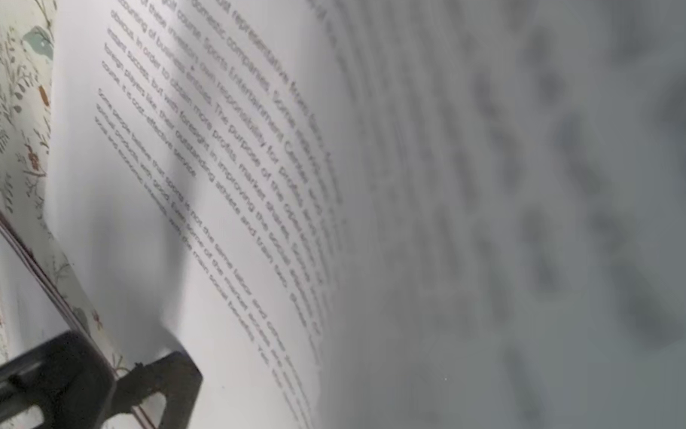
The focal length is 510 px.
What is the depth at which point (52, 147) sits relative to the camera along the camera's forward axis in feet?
0.69

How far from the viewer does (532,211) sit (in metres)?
0.10

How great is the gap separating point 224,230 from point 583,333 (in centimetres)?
8.9

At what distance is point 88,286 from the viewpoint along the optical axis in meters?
0.24

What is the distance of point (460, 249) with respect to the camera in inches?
4.26

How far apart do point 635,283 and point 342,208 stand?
51 mm

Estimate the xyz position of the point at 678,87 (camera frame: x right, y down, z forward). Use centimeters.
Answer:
(4.1, -1.6, 8.2)

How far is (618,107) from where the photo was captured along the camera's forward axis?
8.6 cm

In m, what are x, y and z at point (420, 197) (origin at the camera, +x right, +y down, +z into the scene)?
(0.013, -0.003, 0.109)

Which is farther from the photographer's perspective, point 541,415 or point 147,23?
point 147,23

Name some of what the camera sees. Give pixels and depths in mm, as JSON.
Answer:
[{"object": "file", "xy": [496, 127], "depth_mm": 96}]

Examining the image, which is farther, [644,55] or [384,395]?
[384,395]

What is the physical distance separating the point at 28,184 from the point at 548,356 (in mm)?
256

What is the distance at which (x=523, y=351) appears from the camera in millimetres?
109

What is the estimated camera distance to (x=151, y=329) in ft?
0.68

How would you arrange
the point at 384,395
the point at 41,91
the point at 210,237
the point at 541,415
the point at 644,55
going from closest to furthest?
the point at 644,55 → the point at 541,415 → the point at 384,395 → the point at 210,237 → the point at 41,91

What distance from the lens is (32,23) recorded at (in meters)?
0.18

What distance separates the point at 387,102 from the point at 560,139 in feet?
0.09
